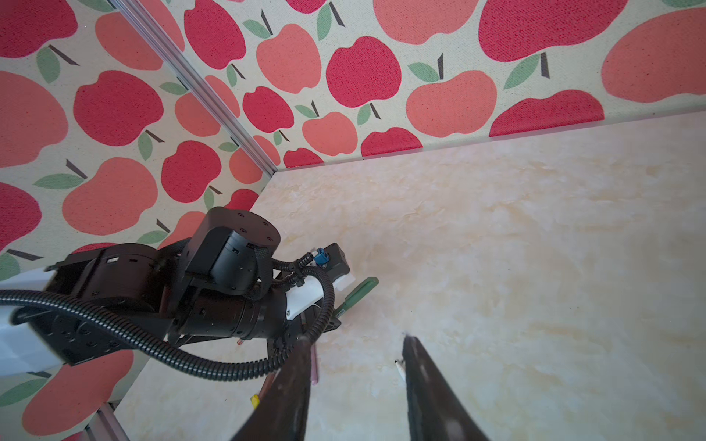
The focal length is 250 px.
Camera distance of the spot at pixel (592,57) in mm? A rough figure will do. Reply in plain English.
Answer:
In this image, the depth of the spot at pixel (592,57) is roughly 398 millimeters.
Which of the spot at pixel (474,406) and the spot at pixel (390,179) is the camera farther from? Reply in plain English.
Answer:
As for the spot at pixel (474,406) and the spot at pixel (390,179), the farther away is the spot at pixel (390,179).
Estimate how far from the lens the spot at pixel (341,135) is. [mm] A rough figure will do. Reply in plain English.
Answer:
The camera is separated from the spot at pixel (341,135) by 714 millimeters.
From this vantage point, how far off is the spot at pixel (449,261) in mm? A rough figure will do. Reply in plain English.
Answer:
The distance between the camera and the spot at pixel (449,261) comes out to 403 millimeters.
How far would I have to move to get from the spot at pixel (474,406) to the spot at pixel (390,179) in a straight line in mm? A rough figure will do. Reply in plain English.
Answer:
The distance separating the spot at pixel (474,406) and the spot at pixel (390,179) is roughly 422 millimeters.
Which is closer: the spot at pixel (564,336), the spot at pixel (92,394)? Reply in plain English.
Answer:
Comparing how far the spot at pixel (564,336) and the spot at pixel (92,394) are from the camera, the nearer is the spot at pixel (564,336).
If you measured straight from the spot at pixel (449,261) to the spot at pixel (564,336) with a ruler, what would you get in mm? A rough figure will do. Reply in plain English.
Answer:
The segment joining the spot at pixel (449,261) and the spot at pixel (564,336) has a length of 158 millimeters.
